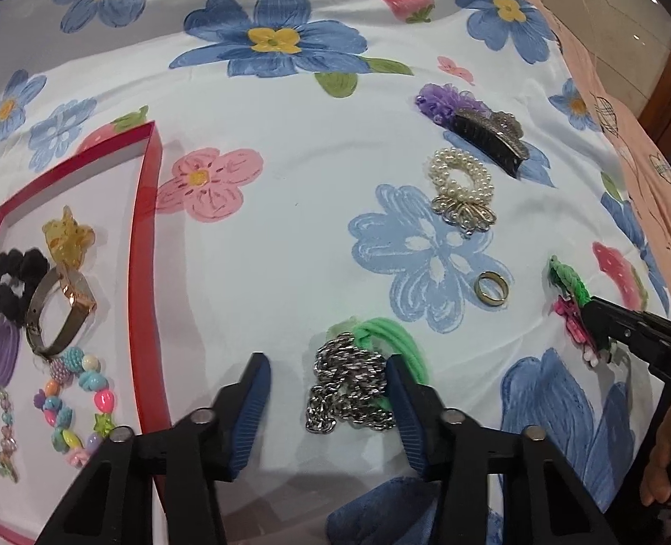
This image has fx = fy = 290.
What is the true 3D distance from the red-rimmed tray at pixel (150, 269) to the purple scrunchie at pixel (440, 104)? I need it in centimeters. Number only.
31.0

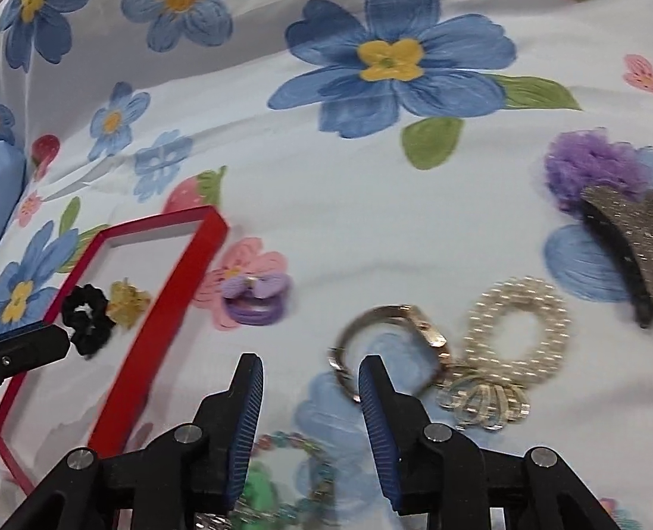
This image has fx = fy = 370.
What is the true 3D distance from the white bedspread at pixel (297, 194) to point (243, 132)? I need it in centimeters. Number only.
14.0

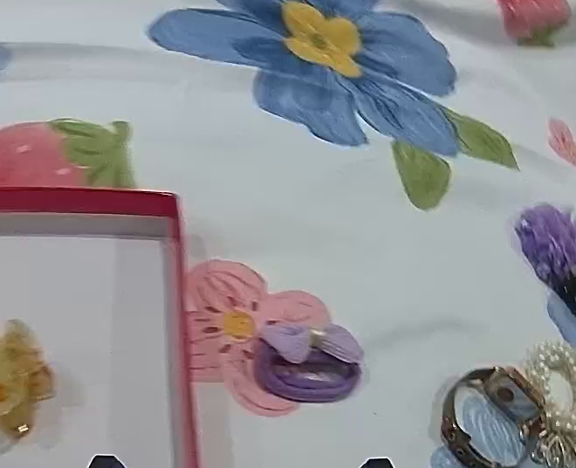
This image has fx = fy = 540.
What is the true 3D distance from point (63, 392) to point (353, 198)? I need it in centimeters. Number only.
20.2

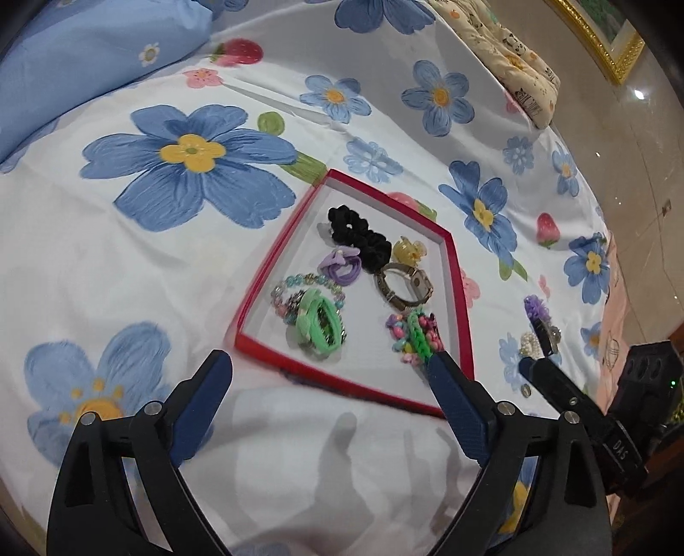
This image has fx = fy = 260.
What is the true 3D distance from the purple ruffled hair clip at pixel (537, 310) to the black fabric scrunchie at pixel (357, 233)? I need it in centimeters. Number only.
43.9

